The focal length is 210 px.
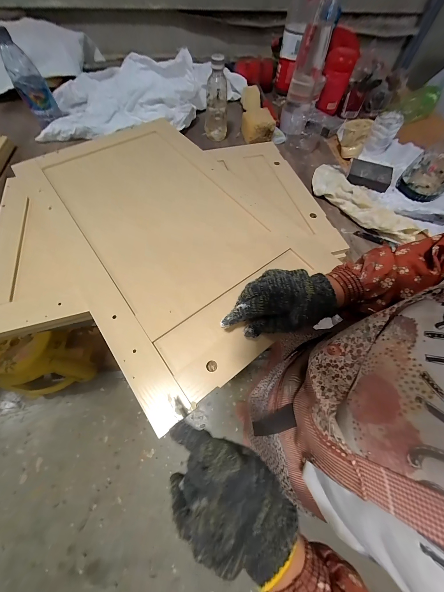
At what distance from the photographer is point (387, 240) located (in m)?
0.45

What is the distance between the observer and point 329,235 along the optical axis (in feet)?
1.38

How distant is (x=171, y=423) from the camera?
0.25 m

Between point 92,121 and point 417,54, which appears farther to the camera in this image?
point 417,54

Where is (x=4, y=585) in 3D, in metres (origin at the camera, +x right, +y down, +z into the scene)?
(-0.769, 1.023, 0.742)

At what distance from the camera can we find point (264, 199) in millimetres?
449

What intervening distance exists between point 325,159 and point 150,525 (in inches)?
56.27

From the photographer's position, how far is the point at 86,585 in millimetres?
743

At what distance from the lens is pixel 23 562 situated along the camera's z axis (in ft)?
2.52

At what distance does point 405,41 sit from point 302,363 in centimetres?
131.2

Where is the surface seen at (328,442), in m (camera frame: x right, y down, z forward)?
(0.105, 0.144, 0.206)

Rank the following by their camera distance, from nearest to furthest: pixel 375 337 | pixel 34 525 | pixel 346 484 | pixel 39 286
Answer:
pixel 346 484
pixel 375 337
pixel 39 286
pixel 34 525

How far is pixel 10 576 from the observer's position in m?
0.75

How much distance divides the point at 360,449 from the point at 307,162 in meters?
0.65

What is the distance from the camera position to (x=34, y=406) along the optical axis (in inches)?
39.57

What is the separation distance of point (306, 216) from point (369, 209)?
5.42 inches

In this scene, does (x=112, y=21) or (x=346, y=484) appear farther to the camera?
(x=112, y=21)

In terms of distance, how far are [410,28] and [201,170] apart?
3.920ft

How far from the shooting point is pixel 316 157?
0.58 metres

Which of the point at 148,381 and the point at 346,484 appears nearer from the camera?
the point at 346,484

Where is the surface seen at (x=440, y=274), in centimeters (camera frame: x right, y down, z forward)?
(25.4, -2.5, 24.4)

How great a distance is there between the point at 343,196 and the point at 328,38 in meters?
0.35

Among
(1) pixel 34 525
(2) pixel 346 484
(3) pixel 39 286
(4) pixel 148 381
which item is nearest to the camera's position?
(2) pixel 346 484
